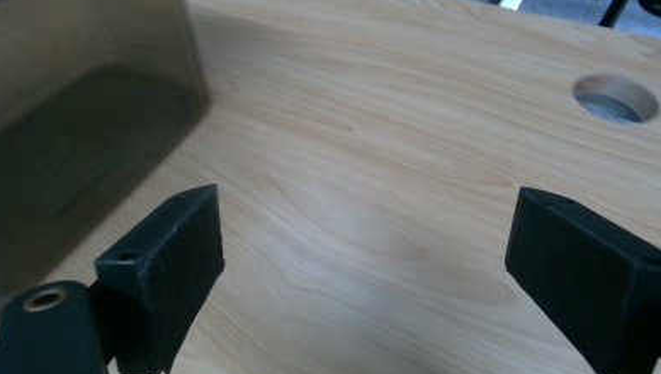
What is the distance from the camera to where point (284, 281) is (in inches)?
7.04

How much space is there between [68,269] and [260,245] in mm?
100

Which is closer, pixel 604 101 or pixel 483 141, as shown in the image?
pixel 483 141

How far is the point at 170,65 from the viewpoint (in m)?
0.288

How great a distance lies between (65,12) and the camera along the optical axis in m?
0.351

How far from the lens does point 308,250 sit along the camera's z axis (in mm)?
188

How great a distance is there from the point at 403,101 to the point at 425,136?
0.036 m

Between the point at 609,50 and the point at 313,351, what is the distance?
298 mm

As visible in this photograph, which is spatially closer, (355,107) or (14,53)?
(355,107)

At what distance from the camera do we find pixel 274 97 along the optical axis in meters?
0.261

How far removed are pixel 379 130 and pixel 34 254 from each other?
0.678ft

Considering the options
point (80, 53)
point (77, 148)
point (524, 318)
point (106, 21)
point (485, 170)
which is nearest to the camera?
point (524, 318)

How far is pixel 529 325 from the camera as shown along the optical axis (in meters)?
0.161

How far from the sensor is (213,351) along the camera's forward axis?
161 millimetres

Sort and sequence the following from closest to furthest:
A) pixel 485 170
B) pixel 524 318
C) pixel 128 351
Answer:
pixel 128 351
pixel 524 318
pixel 485 170

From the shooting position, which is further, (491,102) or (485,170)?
(491,102)

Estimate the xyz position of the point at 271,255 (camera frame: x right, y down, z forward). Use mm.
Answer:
(-30, 35, 187)

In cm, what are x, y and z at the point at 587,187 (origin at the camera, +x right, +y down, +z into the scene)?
(14.1, 0.0, 20.2)

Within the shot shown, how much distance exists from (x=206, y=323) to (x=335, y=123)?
0.465 ft

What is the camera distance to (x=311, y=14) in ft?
1.071

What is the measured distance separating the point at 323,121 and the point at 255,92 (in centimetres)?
5.9

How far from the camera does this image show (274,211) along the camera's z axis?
20.3 centimetres

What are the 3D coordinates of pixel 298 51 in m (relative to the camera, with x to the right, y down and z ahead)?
(-0.025, -0.107, 0.292)
